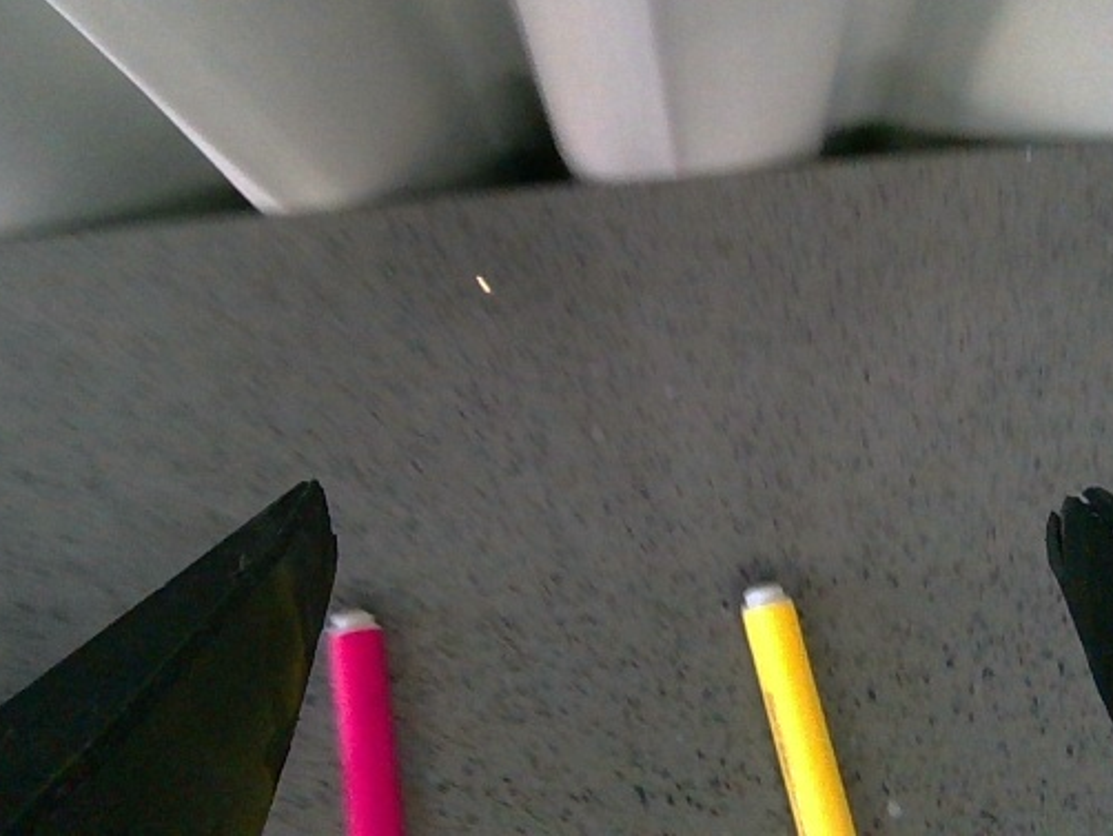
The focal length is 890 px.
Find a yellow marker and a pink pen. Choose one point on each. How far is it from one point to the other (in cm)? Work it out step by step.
Yellow marker: at (792, 717), depth: about 25.0 cm
Pink pen: at (366, 726), depth: about 26.7 cm
Offset across the image: about 12.6 cm
Depth offset = 26.7 - 25.0 = 1.7 cm
Distance = sqrt(offset across the image^2 + depth offset^2) = sqrt(12.6^2 + 1.7^2) = 12.7 cm
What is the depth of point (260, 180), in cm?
32.5
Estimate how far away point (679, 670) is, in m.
0.27
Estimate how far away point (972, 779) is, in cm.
24.8
